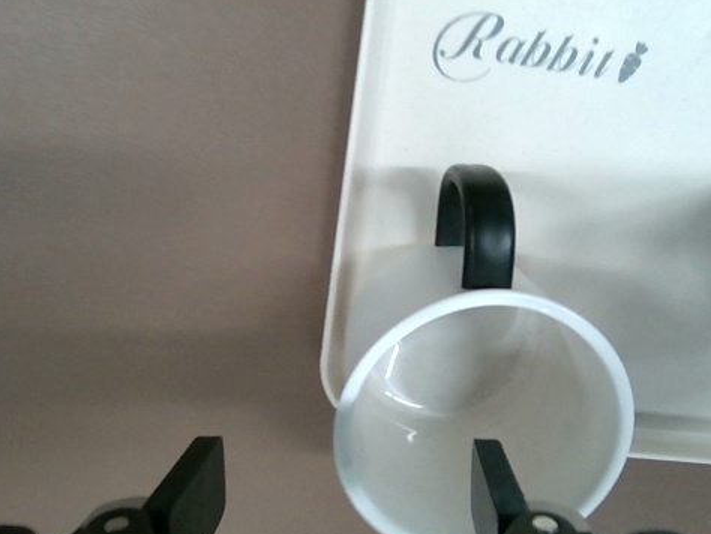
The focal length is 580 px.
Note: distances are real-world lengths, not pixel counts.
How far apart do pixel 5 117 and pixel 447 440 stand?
22.7 centimetres

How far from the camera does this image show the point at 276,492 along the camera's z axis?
0.29 meters

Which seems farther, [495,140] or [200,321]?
[200,321]

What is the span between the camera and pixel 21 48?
9.06 inches

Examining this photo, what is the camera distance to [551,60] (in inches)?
9.05

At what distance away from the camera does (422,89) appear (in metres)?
0.23

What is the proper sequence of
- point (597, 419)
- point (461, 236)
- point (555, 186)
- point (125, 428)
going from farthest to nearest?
point (125, 428) > point (555, 186) > point (461, 236) > point (597, 419)

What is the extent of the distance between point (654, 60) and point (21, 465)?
0.34 metres

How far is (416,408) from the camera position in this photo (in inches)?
10.60

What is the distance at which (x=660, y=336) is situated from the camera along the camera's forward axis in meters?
0.26

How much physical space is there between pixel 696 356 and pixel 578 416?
101 millimetres

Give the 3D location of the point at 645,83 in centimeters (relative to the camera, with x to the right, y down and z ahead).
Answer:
(12.0, -7.6, 23.3)

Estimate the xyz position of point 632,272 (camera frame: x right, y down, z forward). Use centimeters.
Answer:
(12.5, 0.2, 25.5)

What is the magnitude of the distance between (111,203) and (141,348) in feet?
0.22

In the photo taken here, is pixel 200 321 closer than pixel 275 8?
No

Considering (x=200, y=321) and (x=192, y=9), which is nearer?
(x=192, y=9)

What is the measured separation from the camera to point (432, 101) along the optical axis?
0.23 meters

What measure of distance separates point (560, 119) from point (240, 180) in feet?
0.44

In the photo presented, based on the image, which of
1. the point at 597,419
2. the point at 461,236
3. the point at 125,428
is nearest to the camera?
the point at 597,419

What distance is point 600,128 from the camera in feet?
0.78

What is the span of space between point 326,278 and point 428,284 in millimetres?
73

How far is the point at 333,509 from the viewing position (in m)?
0.29

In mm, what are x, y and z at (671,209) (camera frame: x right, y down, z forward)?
(139, -25, 248)
